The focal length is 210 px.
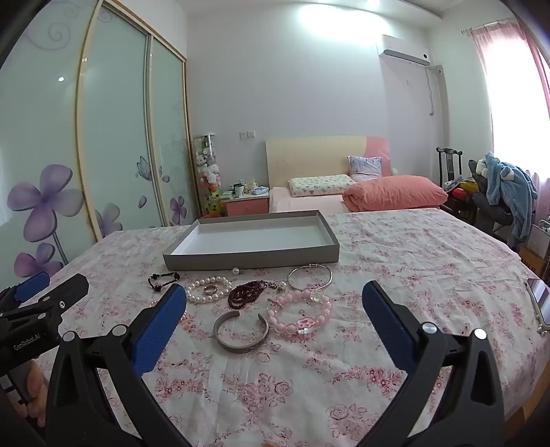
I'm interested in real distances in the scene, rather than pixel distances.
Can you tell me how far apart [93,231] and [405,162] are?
124.96 inches

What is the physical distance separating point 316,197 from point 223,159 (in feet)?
3.792

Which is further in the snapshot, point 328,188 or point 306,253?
point 328,188

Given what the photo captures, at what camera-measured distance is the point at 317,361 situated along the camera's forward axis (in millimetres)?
180

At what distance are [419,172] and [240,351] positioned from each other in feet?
10.102

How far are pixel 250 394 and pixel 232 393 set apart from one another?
0.017 m

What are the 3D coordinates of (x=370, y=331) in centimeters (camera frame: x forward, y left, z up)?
(20.4, -11.1, -12.4)

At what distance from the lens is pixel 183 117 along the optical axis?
2020 millimetres

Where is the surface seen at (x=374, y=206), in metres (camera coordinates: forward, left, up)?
(1.193, -0.612, 0.103)

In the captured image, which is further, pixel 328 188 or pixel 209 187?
pixel 209 187

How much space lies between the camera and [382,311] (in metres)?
0.080

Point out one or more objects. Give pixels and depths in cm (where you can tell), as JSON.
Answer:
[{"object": "dark red bead strand", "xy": [246, 292]}, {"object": "black bead bracelet", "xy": [164, 280]}, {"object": "silver cuff", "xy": [241, 333], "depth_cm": 22.7}, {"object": "chunky pink bead bracelet", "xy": [299, 315]}, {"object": "phone", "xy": [541, 299]}, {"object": "thin silver bangle", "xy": [310, 277]}]

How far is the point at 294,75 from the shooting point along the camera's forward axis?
1.996 meters

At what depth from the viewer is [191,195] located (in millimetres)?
2278

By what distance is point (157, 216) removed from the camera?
5.118 feet

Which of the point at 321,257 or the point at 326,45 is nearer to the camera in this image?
the point at 321,257

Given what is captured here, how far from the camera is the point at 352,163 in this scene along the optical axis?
7.122 feet

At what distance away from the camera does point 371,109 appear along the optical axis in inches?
83.00
